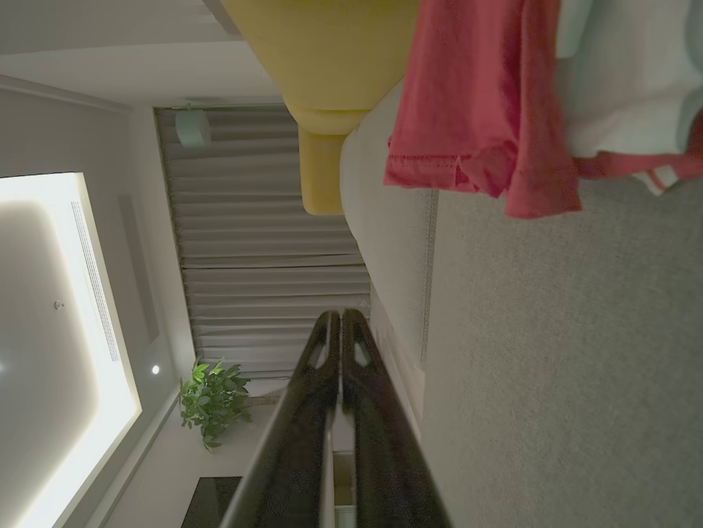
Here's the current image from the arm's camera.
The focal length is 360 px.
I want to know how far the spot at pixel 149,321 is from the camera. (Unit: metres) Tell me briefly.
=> Close to 3.52 m.
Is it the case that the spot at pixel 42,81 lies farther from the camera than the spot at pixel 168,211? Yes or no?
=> no
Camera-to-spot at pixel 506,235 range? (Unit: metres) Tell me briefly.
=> 0.22 m.
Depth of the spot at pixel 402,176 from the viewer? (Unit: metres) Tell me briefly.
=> The depth is 0.21 m.
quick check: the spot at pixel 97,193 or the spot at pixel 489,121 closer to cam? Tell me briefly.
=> Going with the spot at pixel 489,121.
